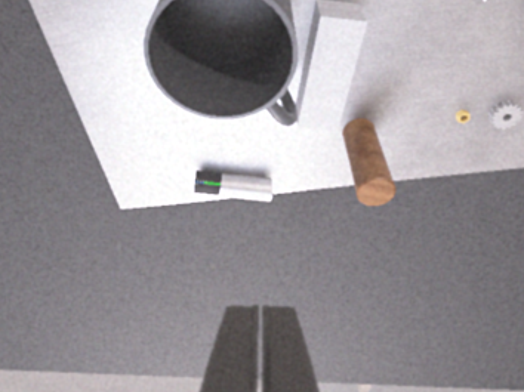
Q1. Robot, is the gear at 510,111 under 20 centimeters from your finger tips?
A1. No

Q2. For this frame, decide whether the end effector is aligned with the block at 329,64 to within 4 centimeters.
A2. No

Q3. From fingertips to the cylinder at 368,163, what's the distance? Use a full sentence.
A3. The straight-line distance between the gripper tips and the cylinder at 368,163 is 25.3 centimeters.

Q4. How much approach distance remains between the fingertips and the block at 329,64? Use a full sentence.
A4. The forward distance from the fingertips along the gripper's axis to the block at 329,64 is 23.2 centimeters.

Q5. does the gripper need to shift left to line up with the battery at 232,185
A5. Yes

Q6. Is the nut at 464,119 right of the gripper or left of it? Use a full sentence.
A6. With the gripper as reference, the nut at 464,119 sits to the right.

